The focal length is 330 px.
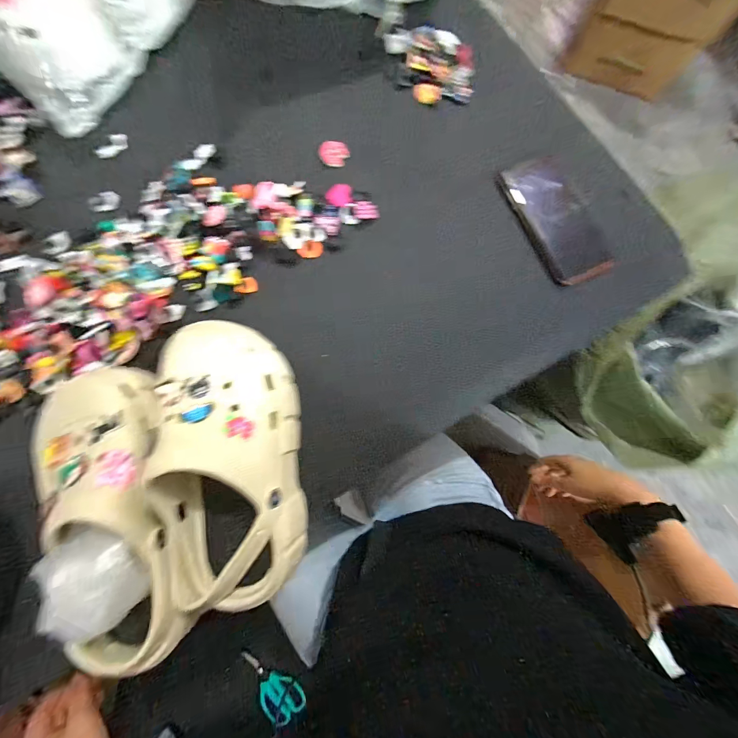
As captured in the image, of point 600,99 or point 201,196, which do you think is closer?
point 201,196

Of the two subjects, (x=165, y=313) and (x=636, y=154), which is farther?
(x=636, y=154)

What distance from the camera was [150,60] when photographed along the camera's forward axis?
435mm

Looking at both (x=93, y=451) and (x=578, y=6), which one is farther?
(x=578, y=6)

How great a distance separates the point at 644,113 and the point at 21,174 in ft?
5.79

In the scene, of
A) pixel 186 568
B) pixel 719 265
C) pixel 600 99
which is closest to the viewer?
pixel 186 568

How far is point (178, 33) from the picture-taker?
435 millimetres

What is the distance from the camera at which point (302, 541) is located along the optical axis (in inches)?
12.91

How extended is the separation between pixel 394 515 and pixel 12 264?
2.000ft

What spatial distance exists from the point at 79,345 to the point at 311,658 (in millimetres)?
517

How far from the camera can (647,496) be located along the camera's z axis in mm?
419

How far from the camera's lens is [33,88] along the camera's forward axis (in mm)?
394

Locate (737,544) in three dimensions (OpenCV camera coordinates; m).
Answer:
(1.229, 0.585, 1.086)

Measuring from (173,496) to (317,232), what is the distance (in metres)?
0.32

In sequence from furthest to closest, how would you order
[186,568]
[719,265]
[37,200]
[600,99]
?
[600,99]
[719,265]
[37,200]
[186,568]

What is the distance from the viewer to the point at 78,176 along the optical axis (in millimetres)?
458

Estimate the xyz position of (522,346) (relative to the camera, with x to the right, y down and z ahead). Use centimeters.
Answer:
(26.9, -4.0, 57.3)

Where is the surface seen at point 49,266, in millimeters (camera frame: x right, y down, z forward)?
(-400, -129, 409)

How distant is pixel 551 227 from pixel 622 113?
4.372 feet

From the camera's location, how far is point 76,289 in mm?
391

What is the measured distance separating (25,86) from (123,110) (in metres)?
0.10

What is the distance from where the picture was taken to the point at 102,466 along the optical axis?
0.28 m

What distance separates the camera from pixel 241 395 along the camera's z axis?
0.993 feet
